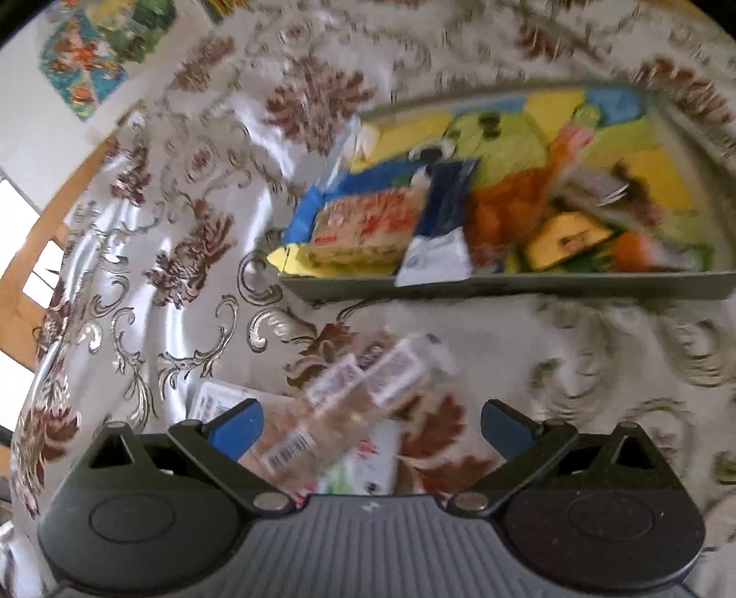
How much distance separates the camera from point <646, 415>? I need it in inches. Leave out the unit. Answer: 5.4
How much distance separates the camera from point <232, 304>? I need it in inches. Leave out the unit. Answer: 11.4
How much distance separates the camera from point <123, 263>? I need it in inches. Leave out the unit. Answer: 13.9
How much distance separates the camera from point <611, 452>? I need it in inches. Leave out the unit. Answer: 2.4
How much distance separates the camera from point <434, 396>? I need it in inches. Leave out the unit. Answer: 7.9
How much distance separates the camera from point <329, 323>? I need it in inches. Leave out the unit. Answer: 10.0
